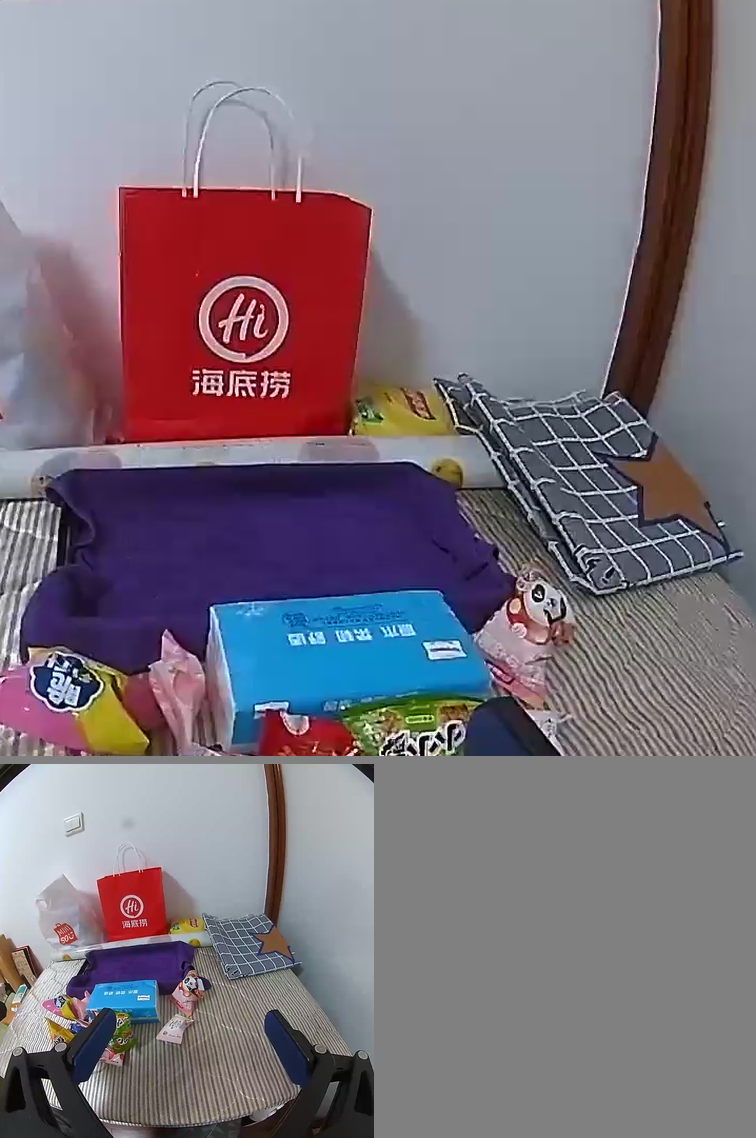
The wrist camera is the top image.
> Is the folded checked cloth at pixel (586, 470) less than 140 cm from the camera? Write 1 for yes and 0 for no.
1
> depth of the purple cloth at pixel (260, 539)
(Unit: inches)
20.5 in.
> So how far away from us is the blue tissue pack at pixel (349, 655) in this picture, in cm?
33.5 cm.
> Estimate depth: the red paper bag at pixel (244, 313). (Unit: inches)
23.6 in.
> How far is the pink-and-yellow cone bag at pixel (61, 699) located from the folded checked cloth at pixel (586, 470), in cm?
59.1 cm.
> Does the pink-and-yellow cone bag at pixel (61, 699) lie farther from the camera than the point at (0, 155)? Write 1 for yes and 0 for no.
0
